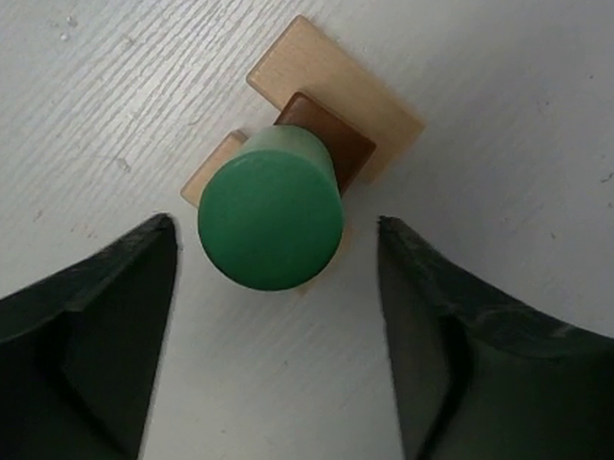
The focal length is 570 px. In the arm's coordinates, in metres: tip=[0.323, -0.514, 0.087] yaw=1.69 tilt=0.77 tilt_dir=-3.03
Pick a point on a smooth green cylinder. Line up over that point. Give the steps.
Smooth green cylinder: pixel (269, 214)
Where the gripper would land: (275, 229)
Error right in the image ≈ 0.000 m
Error up in the image ≈ 0.010 m
Image right, in the arm's axes = (cos(yaw), sin(yaw)) = (cos(1.69), sin(1.69)) = (-0.119, 0.993)
Image up, in the arm's axes = (-sin(yaw), cos(yaw)) = (-0.993, -0.119)
Move = error right × image right + error up × image up = 0.000 × (-0.119, 0.993) + 0.010 × (-0.993, -0.119) = (-0.010, -0.001) m
Target = tip + move = (0.323, -0.514) + (-0.010, -0.001) = (0.313, -0.515) m
Length of the move = √((-0.010)² + (-0.001)²) = 0.010 m
Lined up before moving (within 0.02 m)? 0.010 < 0.02, so yes
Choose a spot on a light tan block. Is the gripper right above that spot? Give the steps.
Light tan block: pixel (304, 61)
Where the gripper would land: (275, 229)
Error right in the image ≈ 0.008 m
Error up in the image ≈ 0.046 m
Image right, in the arm's axes = (cos(yaw), sin(yaw)) = (cos(1.69), sin(1.69)) = (-0.119, 0.993)
Image up, in the arm's axes = (-sin(yaw), cos(yaw)) = (-0.993, -0.119)
Move = error right × image right + error up × image up = 0.008 × (-0.119, 0.993) + 0.046 × (-0.993, -0.119) = (-0.047, 0.002) m
Target = tip + move = (0.323, -0.514) + (-0.047, 0.002) = (0.276, -0.512) m
Length of the move = √((-0.047)² + 0.002²) = 0.047 m
Lined up (within 0.02 m)? 0.047 ≥ 0.02, so no
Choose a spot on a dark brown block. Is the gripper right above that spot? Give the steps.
Dark brown block: pixel (351, 149)
Where the gripper would land: (275, 229)
Error right in the image ≈ 0.021 m
Error up in the image ≈ 0.019 m
Image right, in the arm's axes = (cos(yaw), sin(yaw)) = (cos(1.69), sin(1.69)) = (-0.119, 0.993)
Image up, in the arm's axes = (-sin(yaw), cos(yaw)) = (-0.993, -0.119)
Move = error right × image right + error up × image up = 0.021 × (-0.119, 0.993) + 0.019 × (-0.993, -0.119) = (-0.021, 0.019) m
Target = tip + move = (0.323, -0.514) + (-0.021, 0.019) = (0.302, -0.495) m
Length of the move = √((-0.021)² + 0.019²) = 0.028 m
Lined up (within 0.02 m)? 0.028 ≥ 0.02, so no
